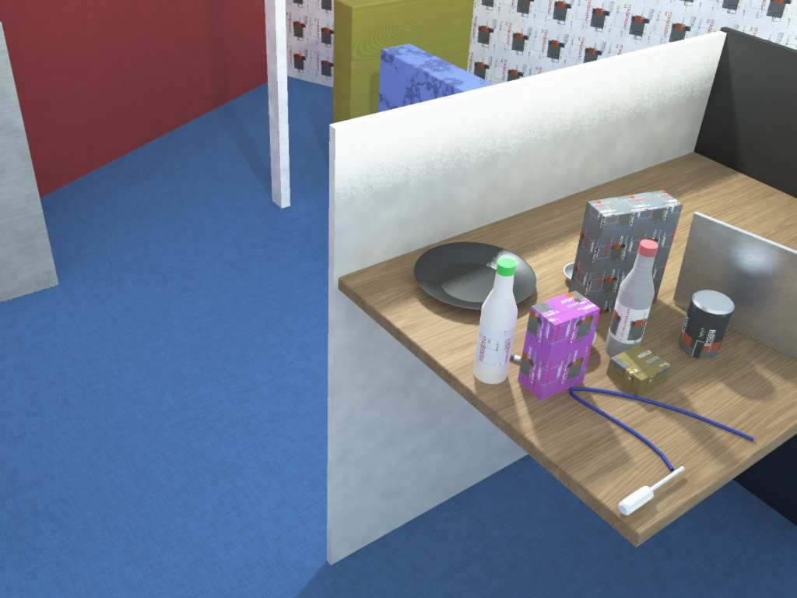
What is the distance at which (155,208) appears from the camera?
12.166 feet

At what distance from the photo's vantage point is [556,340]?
53.16 inches

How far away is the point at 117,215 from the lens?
3641mm

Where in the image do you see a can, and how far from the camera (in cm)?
[705,324], 148.8 cm

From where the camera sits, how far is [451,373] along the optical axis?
1465 mm

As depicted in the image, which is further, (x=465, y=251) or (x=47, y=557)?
(x=47, y=557)

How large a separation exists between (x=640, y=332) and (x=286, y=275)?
2.046 m

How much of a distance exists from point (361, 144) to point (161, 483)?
133.8 centimetres

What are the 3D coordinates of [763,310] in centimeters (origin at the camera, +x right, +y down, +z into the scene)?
(67.5, 2.1, 154.1)

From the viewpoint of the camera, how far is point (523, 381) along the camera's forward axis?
1.445 meters

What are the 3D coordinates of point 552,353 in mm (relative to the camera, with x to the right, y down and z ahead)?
(251, 88, 1362)

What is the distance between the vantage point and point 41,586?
2.112 m

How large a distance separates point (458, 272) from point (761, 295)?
0.577 meters

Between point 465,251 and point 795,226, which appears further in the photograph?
point 795,226

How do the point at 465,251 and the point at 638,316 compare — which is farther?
the point at 465,251

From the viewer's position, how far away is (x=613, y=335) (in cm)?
150.4

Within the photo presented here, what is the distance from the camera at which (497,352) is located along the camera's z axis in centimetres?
140.6

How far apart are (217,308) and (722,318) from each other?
2066 mm
